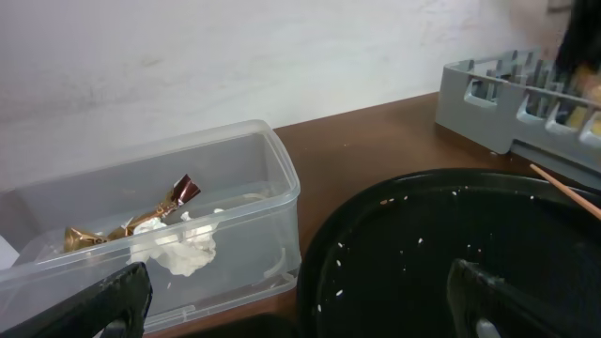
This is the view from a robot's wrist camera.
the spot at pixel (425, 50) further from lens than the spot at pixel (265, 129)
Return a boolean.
True
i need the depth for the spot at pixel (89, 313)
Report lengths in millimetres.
Approx. 68 millimeters
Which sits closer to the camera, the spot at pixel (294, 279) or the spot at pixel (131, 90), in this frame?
The spot at pixel (294, 279)
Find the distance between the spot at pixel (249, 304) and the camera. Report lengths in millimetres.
Approx. 286 millimeters
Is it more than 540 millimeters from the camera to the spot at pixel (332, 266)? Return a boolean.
False
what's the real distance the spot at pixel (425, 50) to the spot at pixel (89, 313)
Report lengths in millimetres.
Approx. 749 millimeters
